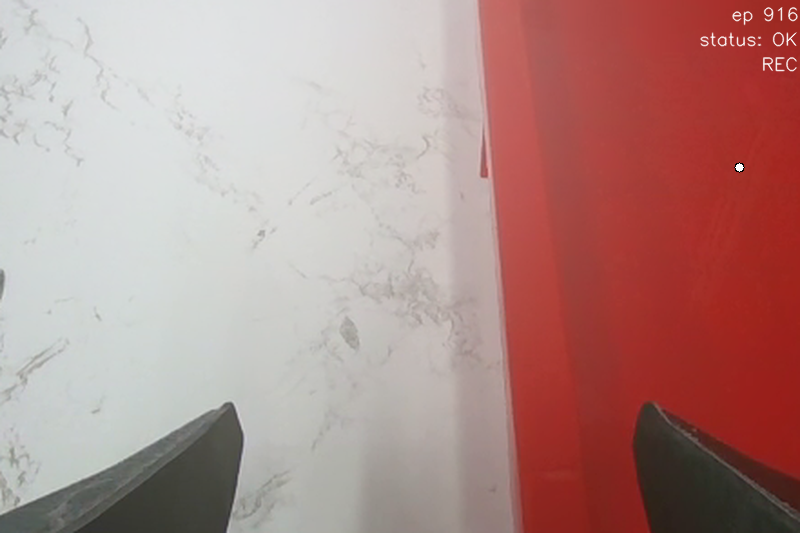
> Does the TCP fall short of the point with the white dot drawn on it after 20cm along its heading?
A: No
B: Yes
A
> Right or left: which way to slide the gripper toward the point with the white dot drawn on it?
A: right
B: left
A
